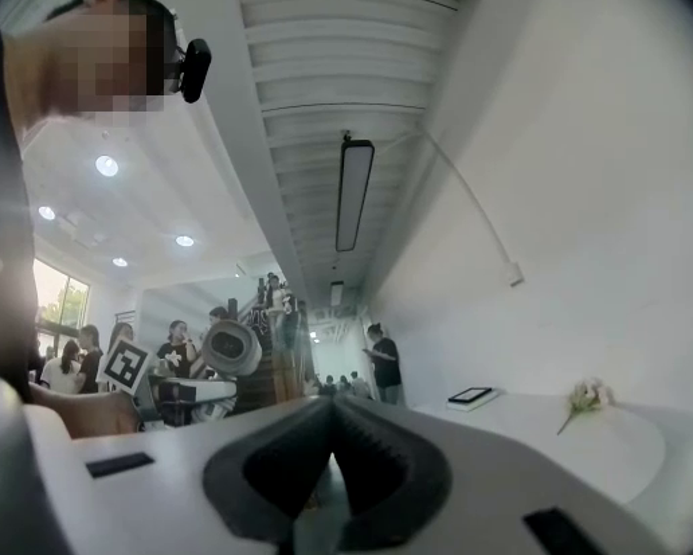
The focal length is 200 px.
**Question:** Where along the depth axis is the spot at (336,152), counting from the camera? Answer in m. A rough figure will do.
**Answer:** 1.50 metres or so.

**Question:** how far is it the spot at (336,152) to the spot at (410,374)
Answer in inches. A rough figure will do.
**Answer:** The distance is about 96 inches.

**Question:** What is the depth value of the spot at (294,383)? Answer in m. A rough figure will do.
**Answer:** The spot at (294,383) sits about 1.40 metres away.

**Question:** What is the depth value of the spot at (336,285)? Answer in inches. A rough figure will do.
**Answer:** Approximately 125 inches.

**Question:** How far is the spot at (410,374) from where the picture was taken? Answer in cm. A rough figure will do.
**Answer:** Around 224 centimetres.

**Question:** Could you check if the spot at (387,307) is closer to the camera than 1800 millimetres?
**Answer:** no

